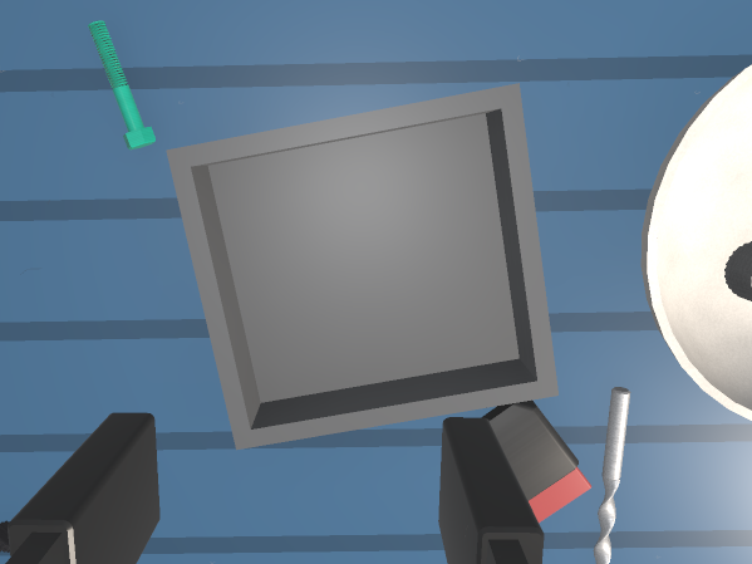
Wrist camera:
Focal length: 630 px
Question: Moving forward 21 cm along where it's aimed, does the hand stay short of the drill bit?
Answer: no

Question: Is the bolt at x=121, y=89 on the left or right of the gripper as seen in the photo?
Answer: left

Question: What's the approach-axis offset to the bolt at x=121, y=89 from the fingertips? I need it in centimeters.
Answer: 11.9 cm

Question: pointing at the tray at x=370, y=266: required horizontal and vertical move
I need it in centimeters.
Answer: right 1.6 cm, up 1.6 cm

